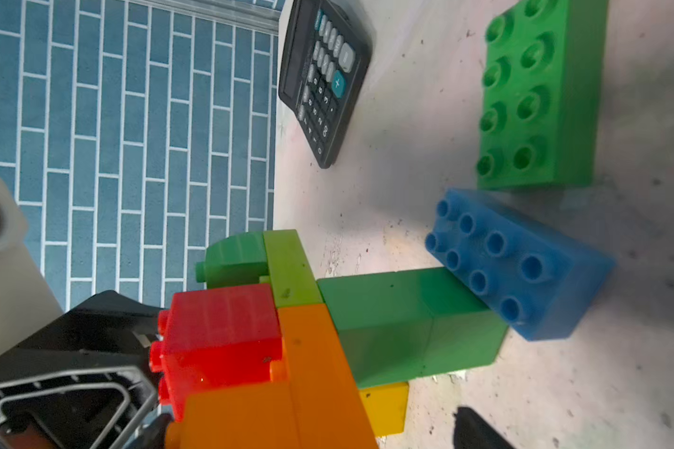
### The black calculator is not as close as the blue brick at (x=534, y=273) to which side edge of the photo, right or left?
right

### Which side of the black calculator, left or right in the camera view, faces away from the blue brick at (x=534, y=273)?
left

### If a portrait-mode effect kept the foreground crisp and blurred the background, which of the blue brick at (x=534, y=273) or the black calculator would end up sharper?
the blue brick

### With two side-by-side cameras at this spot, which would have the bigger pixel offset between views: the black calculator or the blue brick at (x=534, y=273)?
the blue brick

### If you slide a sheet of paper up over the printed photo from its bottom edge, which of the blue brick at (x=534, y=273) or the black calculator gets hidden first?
the blue brick

